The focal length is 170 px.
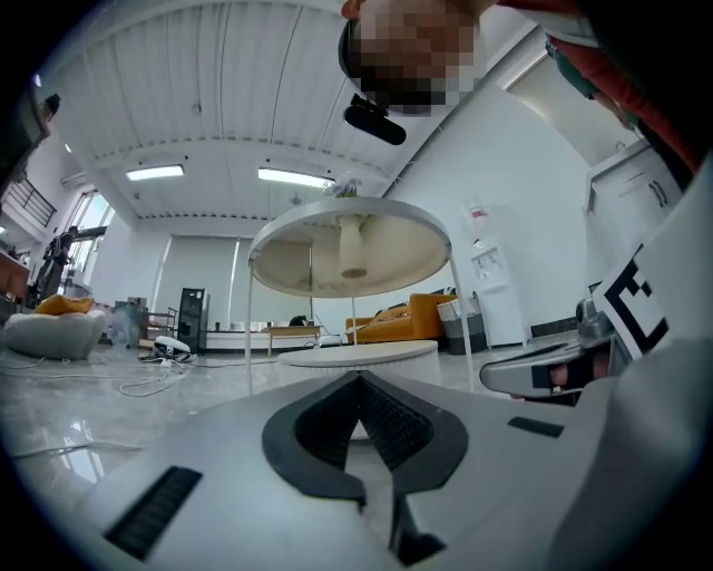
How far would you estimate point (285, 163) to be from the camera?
2.152m

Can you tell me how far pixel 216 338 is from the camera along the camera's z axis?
248.6cm

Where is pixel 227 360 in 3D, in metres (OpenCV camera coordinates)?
(-1.575, 0.914, 1.654)

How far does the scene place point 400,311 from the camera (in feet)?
6.661

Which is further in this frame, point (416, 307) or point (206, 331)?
point (206, 331)

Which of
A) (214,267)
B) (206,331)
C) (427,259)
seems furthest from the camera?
(214,267)

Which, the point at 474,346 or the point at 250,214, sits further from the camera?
the point at 250,214

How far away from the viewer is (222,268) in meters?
2.988

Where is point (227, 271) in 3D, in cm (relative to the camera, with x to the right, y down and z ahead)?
(-271.9, -30.3, 302.6)

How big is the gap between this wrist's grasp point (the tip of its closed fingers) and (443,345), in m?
1.657

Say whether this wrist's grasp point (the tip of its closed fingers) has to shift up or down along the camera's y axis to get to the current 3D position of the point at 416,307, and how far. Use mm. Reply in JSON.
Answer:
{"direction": "down", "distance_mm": 132}

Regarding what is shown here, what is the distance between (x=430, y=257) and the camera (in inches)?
16.97

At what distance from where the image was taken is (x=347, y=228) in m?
0.313

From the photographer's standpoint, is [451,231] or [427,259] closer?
[427,259]

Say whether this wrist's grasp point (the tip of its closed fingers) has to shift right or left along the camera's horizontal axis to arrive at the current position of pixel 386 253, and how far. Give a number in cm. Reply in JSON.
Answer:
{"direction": "right", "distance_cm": 6.6}

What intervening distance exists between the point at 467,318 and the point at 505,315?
30.9 centimetres

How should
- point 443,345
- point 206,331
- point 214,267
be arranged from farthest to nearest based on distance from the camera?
point 214,267 > point 206,331 > point 443,345

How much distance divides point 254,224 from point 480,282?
4.231 metres

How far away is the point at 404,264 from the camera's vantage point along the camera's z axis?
19.16 inches

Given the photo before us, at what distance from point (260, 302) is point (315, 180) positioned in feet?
8.389

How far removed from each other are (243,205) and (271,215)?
0.645 m

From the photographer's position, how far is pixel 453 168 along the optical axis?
168.4 centimetres

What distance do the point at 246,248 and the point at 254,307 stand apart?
1349 mm

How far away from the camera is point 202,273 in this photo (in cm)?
275.4

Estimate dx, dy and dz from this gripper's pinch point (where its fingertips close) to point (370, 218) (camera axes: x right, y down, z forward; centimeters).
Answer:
(1.6, -17.5, 17.9)

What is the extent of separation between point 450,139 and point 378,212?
2.622 meters

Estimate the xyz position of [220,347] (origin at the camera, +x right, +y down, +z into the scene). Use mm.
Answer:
(-2498, 1122, 2467)
